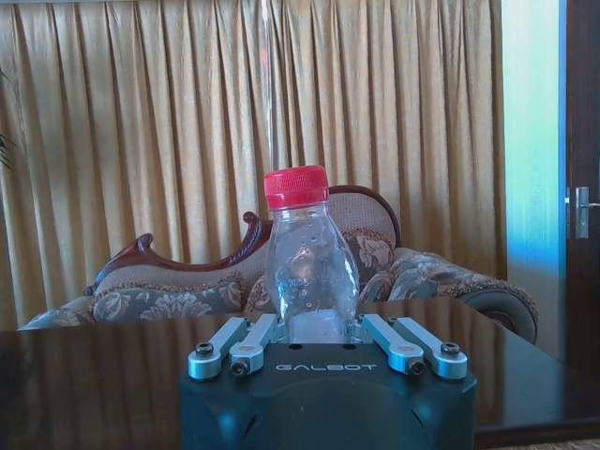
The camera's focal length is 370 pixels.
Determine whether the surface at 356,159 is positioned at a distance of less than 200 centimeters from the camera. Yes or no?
No
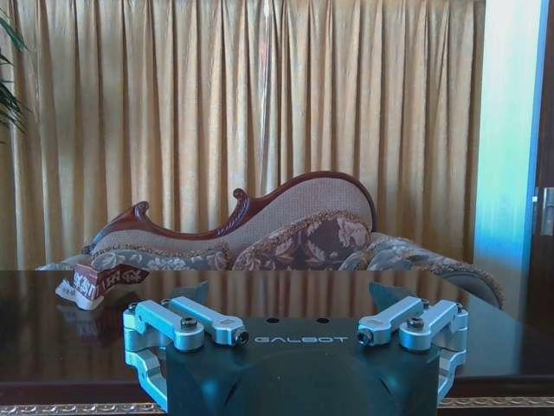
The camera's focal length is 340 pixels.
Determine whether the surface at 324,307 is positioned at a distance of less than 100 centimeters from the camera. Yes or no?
Yes
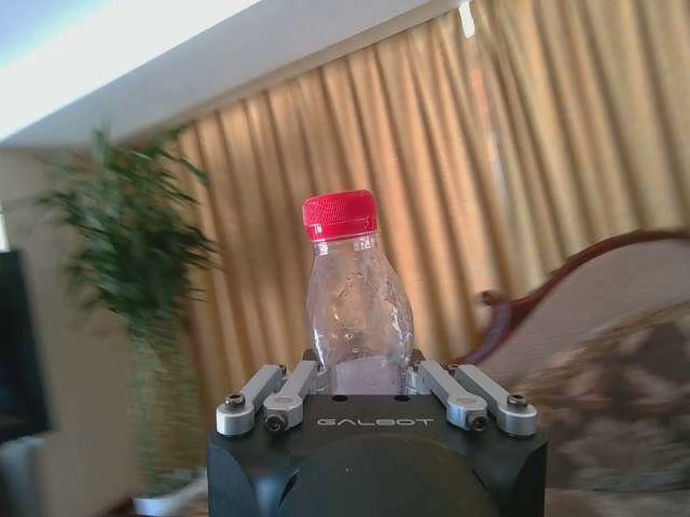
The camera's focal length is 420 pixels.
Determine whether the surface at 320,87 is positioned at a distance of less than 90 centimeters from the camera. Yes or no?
No
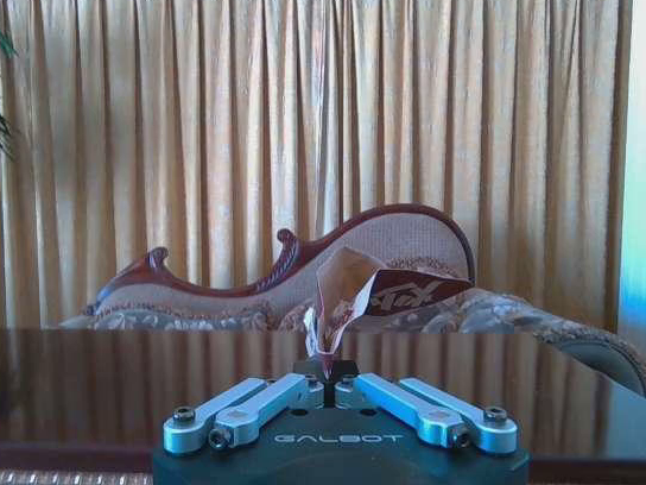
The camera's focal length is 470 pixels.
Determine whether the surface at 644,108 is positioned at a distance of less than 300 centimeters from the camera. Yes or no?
Yes
